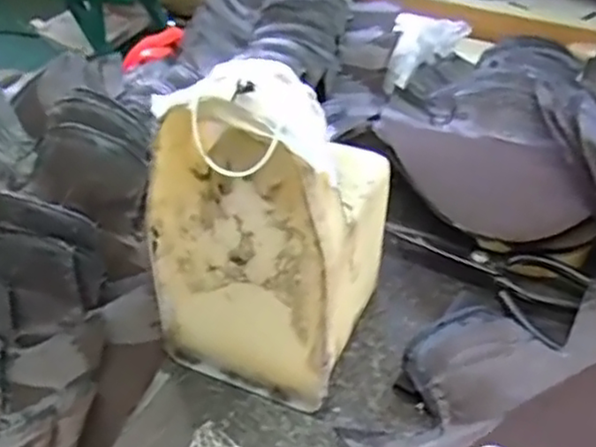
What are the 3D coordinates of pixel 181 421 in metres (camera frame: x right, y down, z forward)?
(-0.073, 0.124, 0.433)

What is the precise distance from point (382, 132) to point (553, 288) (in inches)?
7.04

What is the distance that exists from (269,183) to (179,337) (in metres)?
0.153

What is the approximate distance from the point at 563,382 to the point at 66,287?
322 millimetres

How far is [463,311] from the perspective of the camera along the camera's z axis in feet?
1.538

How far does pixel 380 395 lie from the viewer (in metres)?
0.443

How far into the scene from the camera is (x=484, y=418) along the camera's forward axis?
42.8 centimetres

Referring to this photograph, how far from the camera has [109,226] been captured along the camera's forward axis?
1.618ft

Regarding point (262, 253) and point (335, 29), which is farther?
point (335, 29)

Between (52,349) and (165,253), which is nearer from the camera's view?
(165,253)

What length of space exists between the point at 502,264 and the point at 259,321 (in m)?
0.189

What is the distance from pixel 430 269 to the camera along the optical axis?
1.732 ft

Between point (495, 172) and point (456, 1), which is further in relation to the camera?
point (456, 1)

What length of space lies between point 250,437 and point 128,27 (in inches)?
80.96

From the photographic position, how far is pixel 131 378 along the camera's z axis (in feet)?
1.473

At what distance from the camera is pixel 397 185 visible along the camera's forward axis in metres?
0.568

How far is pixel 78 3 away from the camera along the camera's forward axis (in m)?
1.697

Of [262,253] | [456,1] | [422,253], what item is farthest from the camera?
[456,1]

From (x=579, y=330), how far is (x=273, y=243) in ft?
0.750

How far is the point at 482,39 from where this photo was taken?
83.2 cm

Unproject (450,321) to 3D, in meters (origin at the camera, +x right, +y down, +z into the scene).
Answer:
(0.099, 0.064, 0.461)

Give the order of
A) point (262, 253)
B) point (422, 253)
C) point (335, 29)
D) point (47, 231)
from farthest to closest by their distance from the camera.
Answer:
point (335, 29) → point (422, 253) → point (47, 231) → point (262, 253)

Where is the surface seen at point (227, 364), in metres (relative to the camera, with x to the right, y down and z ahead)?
(-0.046, 0.091, 0.451)
